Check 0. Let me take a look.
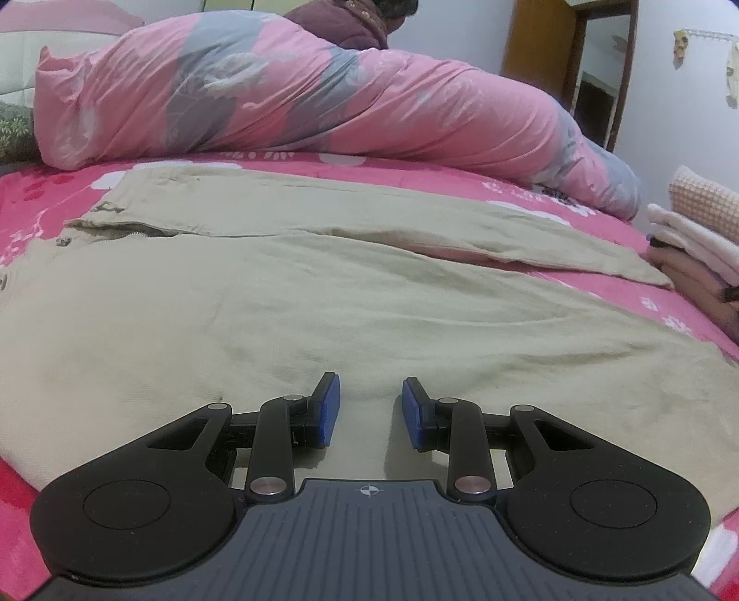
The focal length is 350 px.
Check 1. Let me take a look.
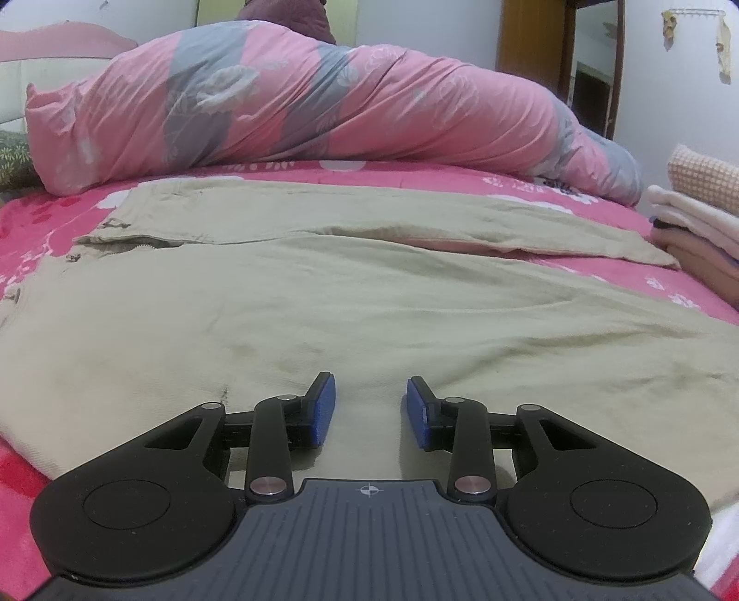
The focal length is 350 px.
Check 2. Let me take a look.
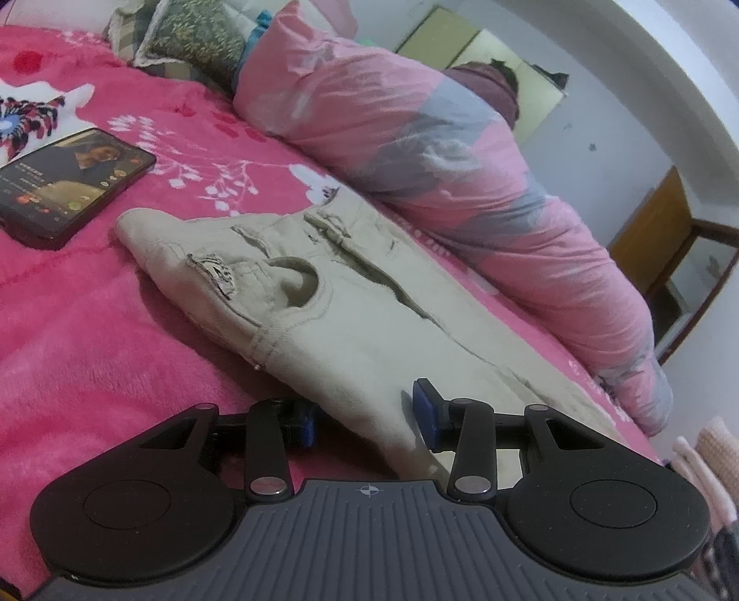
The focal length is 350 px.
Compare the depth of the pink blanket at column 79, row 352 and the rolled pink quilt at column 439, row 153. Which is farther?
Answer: rolled pink quilt
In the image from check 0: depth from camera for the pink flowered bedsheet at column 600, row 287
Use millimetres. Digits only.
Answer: 344
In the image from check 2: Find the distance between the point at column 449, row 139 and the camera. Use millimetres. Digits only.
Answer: 550
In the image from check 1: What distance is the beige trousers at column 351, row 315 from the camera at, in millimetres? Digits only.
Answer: 196
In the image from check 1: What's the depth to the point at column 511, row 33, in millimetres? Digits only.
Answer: 1640
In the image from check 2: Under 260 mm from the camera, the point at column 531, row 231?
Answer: no
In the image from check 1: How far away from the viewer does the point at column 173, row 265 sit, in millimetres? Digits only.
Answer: 214
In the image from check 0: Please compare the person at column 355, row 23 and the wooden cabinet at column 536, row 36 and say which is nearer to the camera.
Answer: person
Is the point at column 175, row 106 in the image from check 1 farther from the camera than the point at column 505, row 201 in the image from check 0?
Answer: no
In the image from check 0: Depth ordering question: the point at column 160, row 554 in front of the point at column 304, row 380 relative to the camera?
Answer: yes
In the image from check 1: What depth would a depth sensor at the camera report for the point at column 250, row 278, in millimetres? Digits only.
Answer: 212
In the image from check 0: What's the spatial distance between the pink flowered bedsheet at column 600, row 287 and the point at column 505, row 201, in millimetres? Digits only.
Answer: 307
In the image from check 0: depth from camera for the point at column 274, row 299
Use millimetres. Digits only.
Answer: 192
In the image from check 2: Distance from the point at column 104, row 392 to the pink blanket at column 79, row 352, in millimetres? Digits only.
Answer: 17
